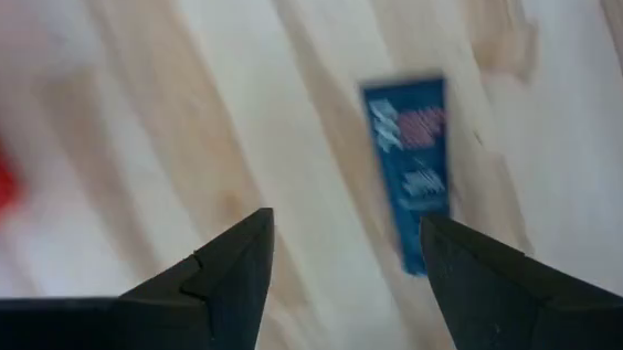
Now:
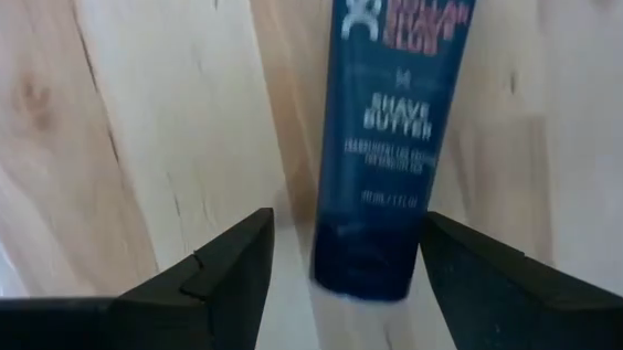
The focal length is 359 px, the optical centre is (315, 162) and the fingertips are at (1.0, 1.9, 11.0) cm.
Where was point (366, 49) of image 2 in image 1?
[399, 154]
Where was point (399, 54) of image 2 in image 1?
[415, 151]
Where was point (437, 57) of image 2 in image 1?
[435, 145]
